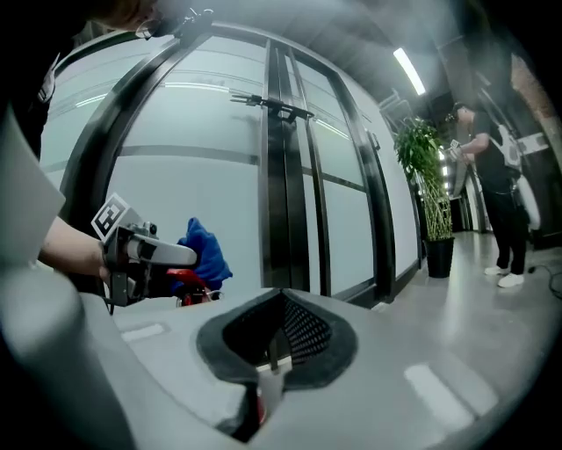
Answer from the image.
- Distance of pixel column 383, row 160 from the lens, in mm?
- 1060 millimetres
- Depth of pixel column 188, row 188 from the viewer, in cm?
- 38.7 centimetres
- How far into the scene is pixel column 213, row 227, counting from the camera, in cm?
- 41.2 centimetres
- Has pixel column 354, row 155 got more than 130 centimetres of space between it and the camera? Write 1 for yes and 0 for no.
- 0
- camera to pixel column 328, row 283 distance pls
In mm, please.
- 479 millimetres
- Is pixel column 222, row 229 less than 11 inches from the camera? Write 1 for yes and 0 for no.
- 0
